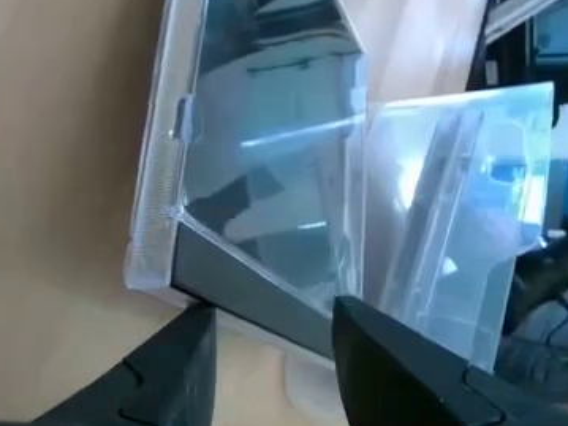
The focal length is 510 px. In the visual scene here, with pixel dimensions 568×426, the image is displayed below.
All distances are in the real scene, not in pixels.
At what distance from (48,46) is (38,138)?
0.070ft

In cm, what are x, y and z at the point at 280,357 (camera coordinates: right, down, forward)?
(-0.2, 6.9, 24.6)

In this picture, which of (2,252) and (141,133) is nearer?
(2,252)

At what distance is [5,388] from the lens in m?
0.110

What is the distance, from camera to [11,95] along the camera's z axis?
10.6 centimetres

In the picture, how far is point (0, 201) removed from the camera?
0.347 ft

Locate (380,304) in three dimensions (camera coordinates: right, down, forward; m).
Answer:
(0.043, 0.042, 0.241)

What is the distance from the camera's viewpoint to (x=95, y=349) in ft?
0.443

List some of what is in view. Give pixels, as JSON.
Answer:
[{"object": "dark jewel case", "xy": [247, 178]}]

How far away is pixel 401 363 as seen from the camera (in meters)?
0.075

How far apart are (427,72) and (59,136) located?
371 mm

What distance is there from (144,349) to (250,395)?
0.158 metres

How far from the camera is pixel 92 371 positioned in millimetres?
135

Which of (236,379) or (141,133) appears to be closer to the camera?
(141,133)

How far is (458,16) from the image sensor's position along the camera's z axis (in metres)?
0.504

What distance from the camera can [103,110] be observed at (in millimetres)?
131

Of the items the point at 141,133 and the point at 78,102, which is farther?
the point at 141,133

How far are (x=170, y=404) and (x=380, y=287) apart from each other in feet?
0.642
